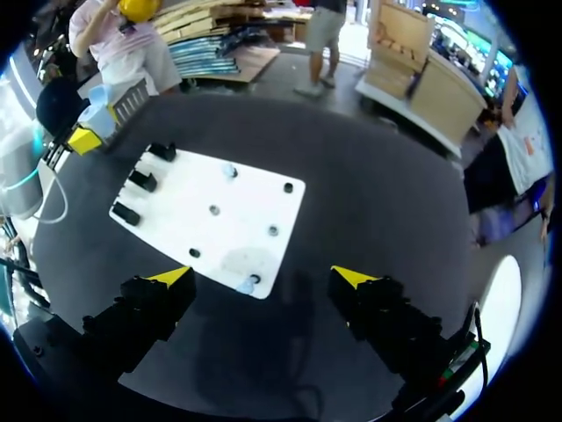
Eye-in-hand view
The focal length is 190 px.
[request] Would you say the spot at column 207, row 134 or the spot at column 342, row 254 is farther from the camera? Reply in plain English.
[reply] The spot at column 207, row 134 is farther.
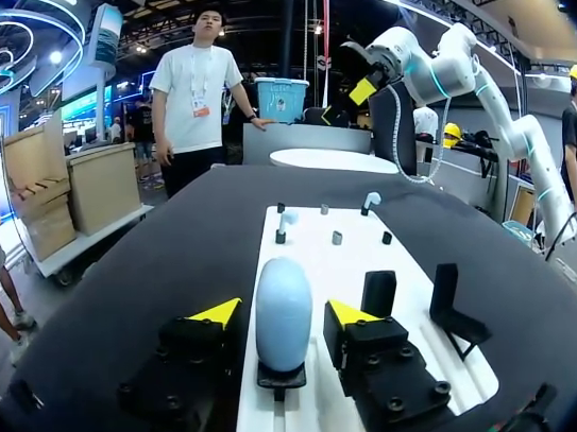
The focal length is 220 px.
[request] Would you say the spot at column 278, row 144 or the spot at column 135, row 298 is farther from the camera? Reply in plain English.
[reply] The spot at column 278, row 144 is farther.
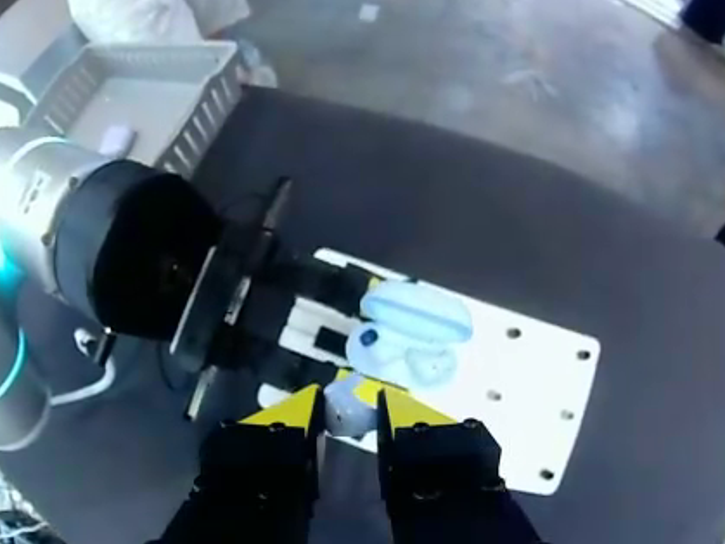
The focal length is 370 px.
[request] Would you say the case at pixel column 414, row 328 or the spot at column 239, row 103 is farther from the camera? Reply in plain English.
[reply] The spot at column 239, row 103 is farther.
